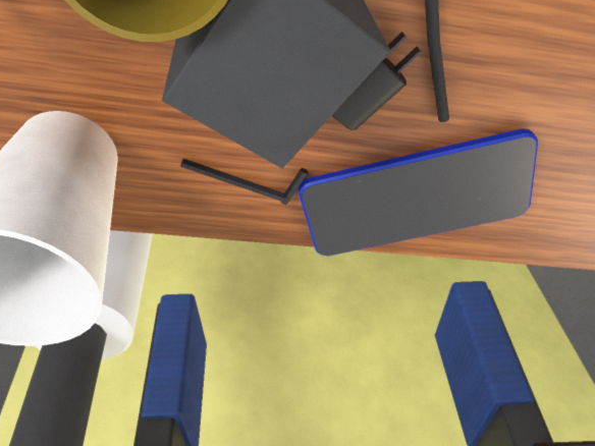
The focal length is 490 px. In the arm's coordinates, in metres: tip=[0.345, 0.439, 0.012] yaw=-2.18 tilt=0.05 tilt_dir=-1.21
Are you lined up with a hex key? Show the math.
Hex key: at (248, 183)
Going straight down, the gripper lands at: (289, 101)
Offset right in the picture ≈ -0.024 m
Offset up in the picture ≈ -0.100 m
Picture right, in the arm's axes = (cos(yaw), sin(yaw)) = (cos(-2.18), sin(-2.18)) = (-0.572, -0.820)
Picture up, in the arm's axes = (-sin(yaw), cos(yaw)) = (0.820, -0.572)
Move = offset right * picture right + offset up * picture up = -0.024 * (-0.572, -0.820) + (-0.100) * (0.820, -0.572) = (-0.068, 0.077) m
Goal = tip + move = (0.345, 0.439) + (-0.068, 0.077) = (0.277, 0.516) m
Distance to move = sqrt((-0.068)^2 + 0.077^2) = 0.103 m
Lined up (within 0.02 m)? 0.103 >= 0.02, so no
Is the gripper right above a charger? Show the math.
Charger: at (375, 89)
Going straight down, the gripper lands at: (289, 101)
Offset right in the picture ≈ 0.051 m
Offset up in the picture ≈ -0.026 m, after correcting for the viewing angle (in raw pixels, the point is above the landing spot)
Picture right, in the arm's axes = (cos(yaw), sin(yaw)) = (cos(-2.18), sin(-2.18)) = (-0.572, -0.820)
Picture up, in the arm's axes = (-sin(yaw), cos(yaw)) = (0.820, -0.572)
Move = offset right * picture right + offset up * picture up = 0.051 * (-0.572, -0.820) + (-0.026) * (0.820, -0.572) = (-0.050, -0.027) m
Goal = tip + move = (0.345, 0.439) + (-0.050, -0.027) = (0.295, 0.412) m
Distance to move = sqrt((-0.050)^2 + (-0.027)^2) = 0.057 m
Lined up (within 0.02 m)? 0.057 >= 0.02, so no
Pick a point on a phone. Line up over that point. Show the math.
Phone: at (421, 193)
Going straight down, the gripper lands at: (289, 101)
Offset right in the picture ≈ 0.094 m
Offset up in the picture ≈ -0.115 m
Picture right, in the arm's axes = (cos(yaw), sin(yaw)) = (cos(-2.18), sin(-2.18)) = (-0.572, -0.820)
Picture up, in the arm's axes = (-sin(yaw), cos(yaw)) = (0.820, -0.572)
Move = offset right * picture right + offset up * picture up = 0.094 * (-0.572, -0.820) + (-0.115) * (0.820, -0.572) = (-0.148, -0.011) m
Goal = tip + move = (0.345, 0.439) + (-0.148, -0.011) = (0.197, 0.428) m
Distance to move = sqrt((-0.148)^2 + (-0.011)^2) = 0.148 m
Already lined up (within 0.02 m)? 0.148 >= 0.02, so no
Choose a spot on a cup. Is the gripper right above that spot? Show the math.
Cup: at (42, 208)
Going straight down, the gripper lands at: (289, 101)
Offset right in the picture ≈ -0.114 m
Offset up in the picture ≈ -0.034 m
Picture right, in the arm's axes = (cos(yaw), sin(yaw)) = (cos(-2.18), sin(-2.18)) = (-0.572, -0.820)
Picture up, in the arm's axes = (-sin(yaw), cos(yaw)) = (0.820, -0.572)
Move = offset right * picture right + offset up * picture up = -0.114 * (-0.572, -0.820) + (-0.034) * (0.820, -0.572) = (0.037, 0.113) m
Goal = tip + move = (0.345, 0.439) + (0.037, 0.113) = (0.382, 0.552) m
Distance to move = sqrt(0.037^2 + 0.113^2) = 0.119 m
Lined up (within 0.02 m)? 0.119 >= 0.02, so no
